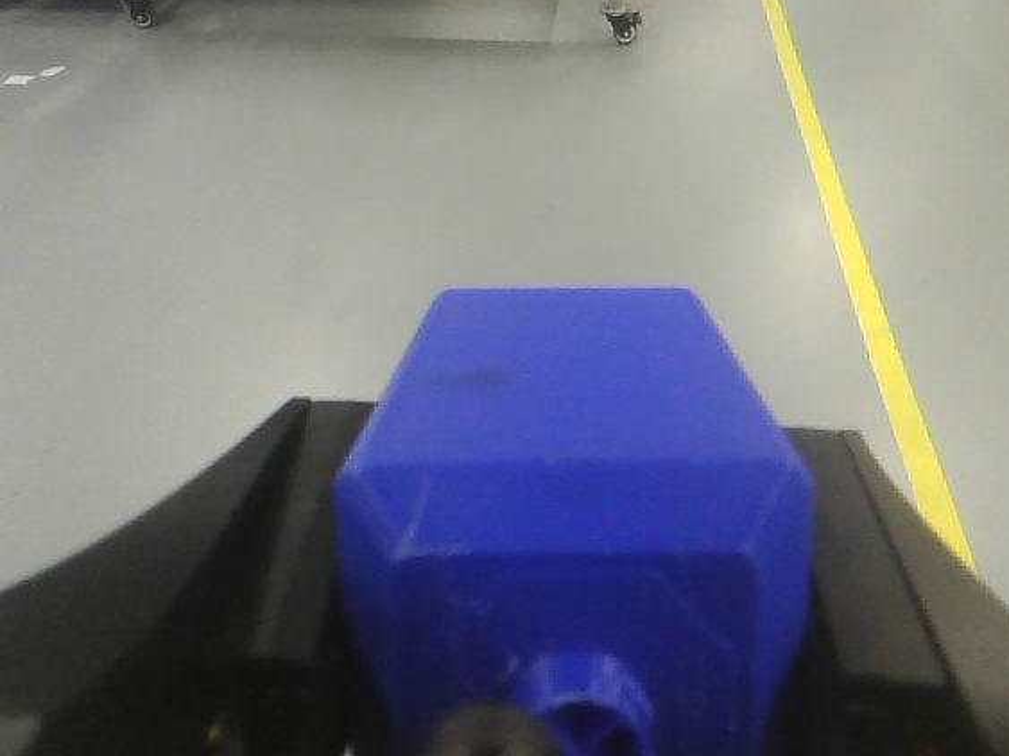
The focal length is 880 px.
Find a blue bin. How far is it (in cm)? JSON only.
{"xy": [576, 495], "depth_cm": 8.6}
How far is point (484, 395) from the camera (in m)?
0.101
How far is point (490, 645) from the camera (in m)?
0.081
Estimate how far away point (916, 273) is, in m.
1.760
